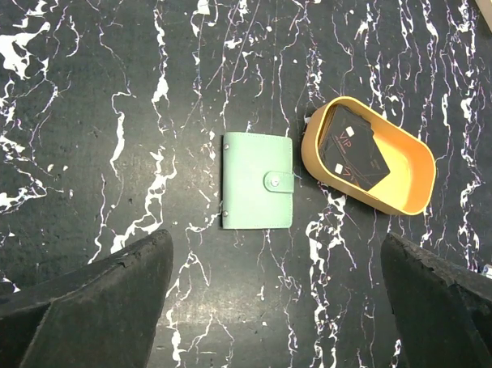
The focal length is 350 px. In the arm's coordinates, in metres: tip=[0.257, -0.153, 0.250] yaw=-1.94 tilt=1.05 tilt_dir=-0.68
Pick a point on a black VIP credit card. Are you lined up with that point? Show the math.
Black VIP credit card: at (351, 155)
Where the gripper would land if lowered straight down: (172, 234)
Offset right in the picture ≈ 0.203 m
Offset up in the picture ≈ 0.094 m
Picture right, in the arm's axes = (cos(yaw), sin(yaw)) = (cos(-1.94), sin(-1.94)) = (-0.361, -0.933)
Picture up, in the arm's axes = (-sin(yaw), cos(yaw)) = (0.933, -0.361)
Move = offset right × picture right + offset up × picture up = 0.203 × (-0.361, -0.933) + 0.094 × (0.933, -0.361) = (0.014, -0.223) m
Target = tip + move = (0.257, -0.153) + (0.014, -0.223) = (0.271, -0.376) m
Length of the move = √(0.014² + (-0.223)²) = 0.223 m
Lined up (within 0.02 m)? 0.223 ≥ 0.02, so no
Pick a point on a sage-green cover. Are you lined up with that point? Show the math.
Sage-green cover: at (258, 182)
Where the gripper would land if lowered straight down: (172, 234)
Offset right in the picture ≈ 0.086 m
Offset up in the picture ≈ 0.056 m
Picture right, in the arm's axes = (cos(yaw), sin(yaw)) = (cos(-1.94), sin(-1.94)) = (-0.361, -0.933)
Picture up, in the arm's axes = (-sin(yaw), cos(yaw)) = (0.933, -0.361)
Move = offset right × picture right + offset up × picture up = 0.086 × (-0.361, -0.933) + 0.056 × (0.933, -0.361) = (0.021, -0.100) m
Target = tip + move = (0.257, -0.153) + (0.021, -0.100) = (0.278, -0.253) m
Length of the move = √(0.021² + (-0.100)²) = 0.102 m
Lined up (within 0.02 m)? 0.102 ≥ 0.02, so no
